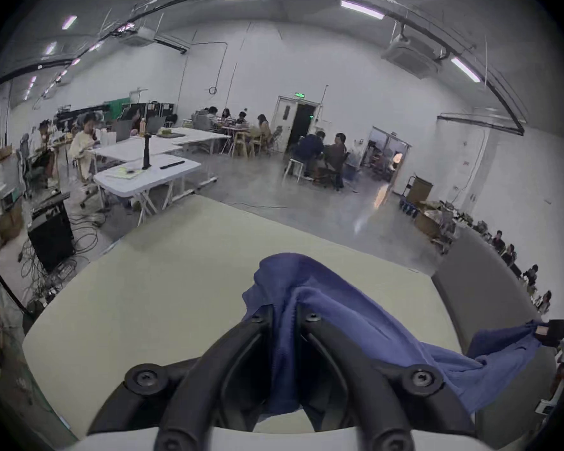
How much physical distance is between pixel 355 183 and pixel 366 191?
1.964 ft

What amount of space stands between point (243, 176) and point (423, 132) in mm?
6651

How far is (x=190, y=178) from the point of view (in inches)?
102.15

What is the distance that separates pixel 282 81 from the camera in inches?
200.63

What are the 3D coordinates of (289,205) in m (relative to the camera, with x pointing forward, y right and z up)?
(2.682, 0.116, 0.304)

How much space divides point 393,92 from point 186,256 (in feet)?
24.608

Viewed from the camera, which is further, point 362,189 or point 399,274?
point 362,189

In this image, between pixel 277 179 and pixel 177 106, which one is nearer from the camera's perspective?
pixel 277 179

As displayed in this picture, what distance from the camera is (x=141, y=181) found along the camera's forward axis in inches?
28.20

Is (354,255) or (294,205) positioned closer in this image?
(354,255)

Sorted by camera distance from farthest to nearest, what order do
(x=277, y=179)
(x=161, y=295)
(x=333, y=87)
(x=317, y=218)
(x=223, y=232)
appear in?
(x=333, y=87), (x=277, y=179), (x=317, y=218), (x=223, y=232), (x=161, y=295)

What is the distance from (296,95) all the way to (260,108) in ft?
4.480

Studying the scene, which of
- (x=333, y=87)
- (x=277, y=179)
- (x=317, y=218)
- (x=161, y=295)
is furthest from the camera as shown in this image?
(x=333, y=87)

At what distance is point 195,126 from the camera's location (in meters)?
3.535

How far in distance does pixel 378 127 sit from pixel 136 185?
697.6 cm

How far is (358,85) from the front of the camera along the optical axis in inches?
183.64

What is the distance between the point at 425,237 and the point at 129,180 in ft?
16.100

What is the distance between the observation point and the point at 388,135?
17.417 feet

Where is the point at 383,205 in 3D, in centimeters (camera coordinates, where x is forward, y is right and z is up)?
(436.5, 271.7, 54.0)

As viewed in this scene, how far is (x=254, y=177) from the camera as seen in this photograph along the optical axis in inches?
129.87

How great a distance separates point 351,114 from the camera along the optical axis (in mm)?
5267

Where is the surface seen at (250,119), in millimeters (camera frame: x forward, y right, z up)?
(5953, -1159, 3949)

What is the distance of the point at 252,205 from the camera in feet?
7.758
